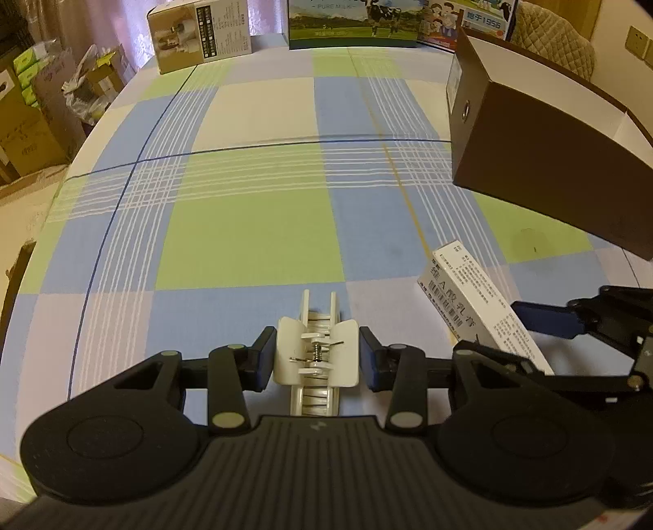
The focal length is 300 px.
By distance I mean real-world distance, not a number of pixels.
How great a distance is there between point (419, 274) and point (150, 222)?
241mm

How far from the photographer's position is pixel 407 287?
219mm

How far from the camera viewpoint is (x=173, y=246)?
0.239m

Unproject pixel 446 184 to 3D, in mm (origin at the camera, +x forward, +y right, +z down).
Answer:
(283, 129, -77)

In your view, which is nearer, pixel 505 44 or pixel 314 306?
pixel 314 306

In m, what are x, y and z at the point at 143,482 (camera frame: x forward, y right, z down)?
(0.036, -0.031, 0.040)

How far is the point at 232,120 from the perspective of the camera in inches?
13.46

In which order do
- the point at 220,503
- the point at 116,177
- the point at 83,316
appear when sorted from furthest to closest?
the point at 116,177, the point at 83,316, the point at 220,503

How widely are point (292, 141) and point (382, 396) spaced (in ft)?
0.869

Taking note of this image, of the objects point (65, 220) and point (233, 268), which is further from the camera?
point (65, 220)

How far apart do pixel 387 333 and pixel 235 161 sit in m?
0.226

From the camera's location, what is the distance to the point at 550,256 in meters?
0.235

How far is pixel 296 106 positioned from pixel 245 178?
146mm

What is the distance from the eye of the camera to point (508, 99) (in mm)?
187

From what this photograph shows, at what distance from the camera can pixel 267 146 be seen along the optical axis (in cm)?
31.0

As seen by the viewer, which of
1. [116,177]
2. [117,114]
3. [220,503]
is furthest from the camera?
[117,114]

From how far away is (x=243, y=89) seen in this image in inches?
15.32

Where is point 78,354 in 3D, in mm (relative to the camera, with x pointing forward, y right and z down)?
(180, -194, 76)

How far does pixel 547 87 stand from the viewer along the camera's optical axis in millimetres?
319

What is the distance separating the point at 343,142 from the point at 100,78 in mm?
979

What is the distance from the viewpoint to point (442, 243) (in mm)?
242

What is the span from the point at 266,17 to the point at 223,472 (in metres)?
1.593
